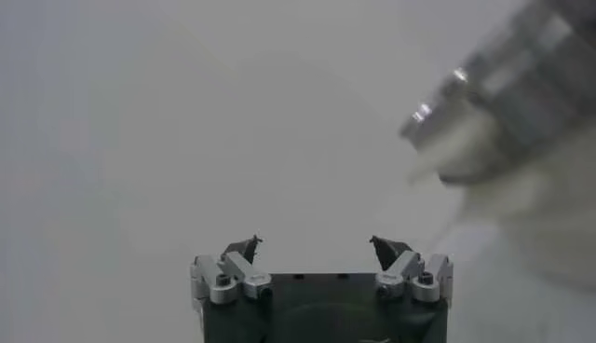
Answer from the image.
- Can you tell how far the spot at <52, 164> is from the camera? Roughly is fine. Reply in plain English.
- Roughly 54 centimetres from the viewpoint.
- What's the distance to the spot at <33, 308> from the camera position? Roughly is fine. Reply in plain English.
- I'd say 53 centimetres.
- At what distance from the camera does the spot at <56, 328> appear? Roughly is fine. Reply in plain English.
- I'd estimate 52 centimetres.
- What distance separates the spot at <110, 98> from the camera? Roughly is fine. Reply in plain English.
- Estimated at 55 centimetres.
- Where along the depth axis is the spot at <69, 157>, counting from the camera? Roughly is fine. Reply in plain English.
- 54 centimetres, roughly.
